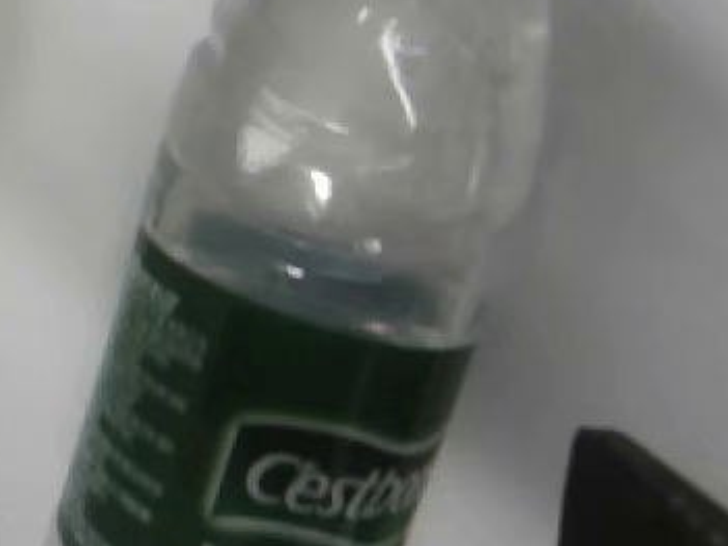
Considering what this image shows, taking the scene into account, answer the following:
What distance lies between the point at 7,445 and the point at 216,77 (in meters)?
0.089

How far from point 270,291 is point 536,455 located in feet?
0.277

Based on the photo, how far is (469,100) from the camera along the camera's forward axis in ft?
0.618

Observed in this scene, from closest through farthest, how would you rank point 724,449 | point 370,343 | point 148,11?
point 370,343, point 148,11, point 724,449

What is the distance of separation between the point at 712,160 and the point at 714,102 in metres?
0.010

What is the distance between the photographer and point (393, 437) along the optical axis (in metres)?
0.148

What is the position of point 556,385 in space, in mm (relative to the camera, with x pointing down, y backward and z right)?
(21, -202, 36)

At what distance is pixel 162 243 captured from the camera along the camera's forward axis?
15.3 centimetres

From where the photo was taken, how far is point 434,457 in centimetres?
16.0

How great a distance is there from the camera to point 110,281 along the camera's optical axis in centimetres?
19.7

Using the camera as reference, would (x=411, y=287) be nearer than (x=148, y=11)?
Yes

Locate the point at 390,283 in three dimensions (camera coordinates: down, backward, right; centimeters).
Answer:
(0.1, -14.8, 0.4)

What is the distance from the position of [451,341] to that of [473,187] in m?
0.048

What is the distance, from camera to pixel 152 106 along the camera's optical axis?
0.189 m

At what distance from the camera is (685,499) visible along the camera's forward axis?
0.104m

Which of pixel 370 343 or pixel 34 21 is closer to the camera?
pixel 370 343

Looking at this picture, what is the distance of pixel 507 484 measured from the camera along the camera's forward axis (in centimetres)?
20.7

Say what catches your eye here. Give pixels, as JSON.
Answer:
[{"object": "water bottle", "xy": [299, 370]}]
